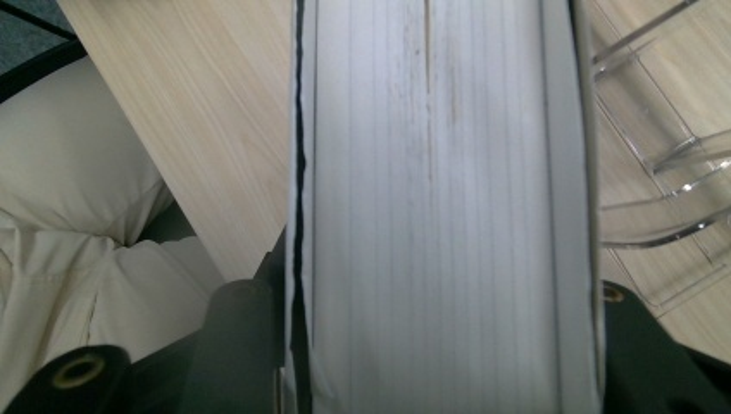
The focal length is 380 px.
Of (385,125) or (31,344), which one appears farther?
(31,344)

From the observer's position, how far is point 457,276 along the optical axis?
0.207 feet

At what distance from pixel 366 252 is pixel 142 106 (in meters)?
0.316

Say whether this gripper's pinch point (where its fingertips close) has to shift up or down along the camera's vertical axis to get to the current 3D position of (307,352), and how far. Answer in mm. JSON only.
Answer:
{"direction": "down", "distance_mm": 19}

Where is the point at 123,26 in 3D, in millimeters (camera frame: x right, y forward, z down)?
(-203, 312, -151)

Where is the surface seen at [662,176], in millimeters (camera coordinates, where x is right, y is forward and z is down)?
(220, 274, -22)

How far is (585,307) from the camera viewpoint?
0.198ft

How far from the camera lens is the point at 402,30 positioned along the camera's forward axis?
0.216 ft

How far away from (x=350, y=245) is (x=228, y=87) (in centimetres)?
28.1

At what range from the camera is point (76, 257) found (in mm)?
383

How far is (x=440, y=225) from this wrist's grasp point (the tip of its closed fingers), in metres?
0.049

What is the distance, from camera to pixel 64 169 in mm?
389

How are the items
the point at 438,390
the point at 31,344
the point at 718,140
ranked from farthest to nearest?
the point at 31,344 > the point at 718,140 > the point at 438,390

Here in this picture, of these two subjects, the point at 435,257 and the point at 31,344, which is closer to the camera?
the point at 435,257

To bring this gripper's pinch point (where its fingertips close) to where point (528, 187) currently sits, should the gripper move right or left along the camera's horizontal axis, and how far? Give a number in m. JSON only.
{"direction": "right", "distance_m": 0.019}

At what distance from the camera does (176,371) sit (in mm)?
64

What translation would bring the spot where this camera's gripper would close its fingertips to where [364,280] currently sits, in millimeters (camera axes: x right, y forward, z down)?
(-9, -48, 6)

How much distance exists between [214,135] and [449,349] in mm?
285

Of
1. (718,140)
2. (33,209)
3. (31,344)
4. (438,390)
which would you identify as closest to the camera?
(438,390)

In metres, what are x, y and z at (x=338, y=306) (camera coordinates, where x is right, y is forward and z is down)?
(-0.004, 0.065, 0.017)

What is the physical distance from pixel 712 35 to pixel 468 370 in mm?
361

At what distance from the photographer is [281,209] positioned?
0.957 feet

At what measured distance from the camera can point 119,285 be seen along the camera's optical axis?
1.213ft

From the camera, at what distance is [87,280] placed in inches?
14.94

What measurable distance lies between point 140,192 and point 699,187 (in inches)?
20.60

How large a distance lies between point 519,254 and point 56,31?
68.5 cm

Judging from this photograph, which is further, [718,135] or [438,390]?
[718,135]
